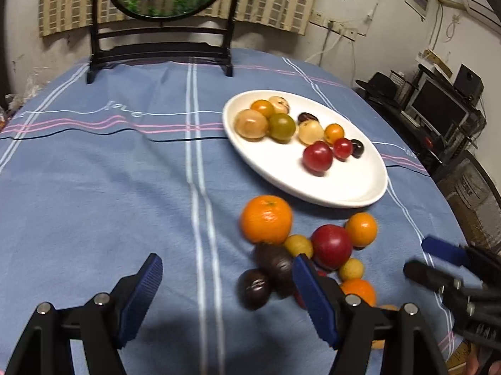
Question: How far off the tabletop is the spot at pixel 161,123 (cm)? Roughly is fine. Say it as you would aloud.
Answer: zero centimetres

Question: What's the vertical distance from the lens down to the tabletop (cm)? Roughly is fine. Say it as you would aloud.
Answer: seventeen centimetres

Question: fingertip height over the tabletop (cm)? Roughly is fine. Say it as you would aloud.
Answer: five centimetres

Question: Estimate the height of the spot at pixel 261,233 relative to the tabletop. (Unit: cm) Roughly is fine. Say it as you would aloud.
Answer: two centimetres

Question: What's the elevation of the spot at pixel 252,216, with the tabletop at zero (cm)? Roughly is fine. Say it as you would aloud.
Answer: three centimetres

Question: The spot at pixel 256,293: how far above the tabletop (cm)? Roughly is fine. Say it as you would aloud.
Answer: two centimetres

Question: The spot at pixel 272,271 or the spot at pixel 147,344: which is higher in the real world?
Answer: the spot at pixel 272,271

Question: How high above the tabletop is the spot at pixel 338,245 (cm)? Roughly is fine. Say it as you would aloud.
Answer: three centimetres

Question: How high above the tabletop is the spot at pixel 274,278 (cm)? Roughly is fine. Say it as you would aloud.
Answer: three centimetres

